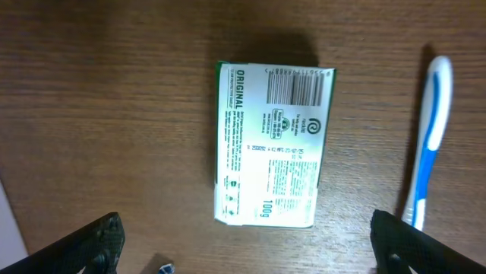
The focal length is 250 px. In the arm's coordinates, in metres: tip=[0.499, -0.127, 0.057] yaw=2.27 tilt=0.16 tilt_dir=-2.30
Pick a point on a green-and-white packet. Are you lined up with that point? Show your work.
Green-and-white packet: pixel (273, 144)
Going straight down, the gripper lands at: (242, 183)
Error right in the picture ≈ 0.016 m
Error up in the picture ≈ 0.022 m
Picture right, in the arm's axes = (cos(yaw), sin(yaw)) = (cos(2.27), sin(2.27)) = (-0.644, 0.765)
Picture up, in the arm's axes = (-sin(yaw), cos(yaw)) = (-0.765, -0.644)
Move = error right × picture right + error up × picture up = 0.016 × (-0.644, 0.765) + 0.022 × (-0.765, -0.644) = (-0.027, -0.002) m
New position = tip + move = (0.499, -0.127) + (-0.027, -0.002) = (0.472, -0.129) m
Length of the move = √((-0.027)² + (-0.002)²) = 0.027 m
Lined up (within 0.02 m)? 0.027 ≥ 0.02, so no
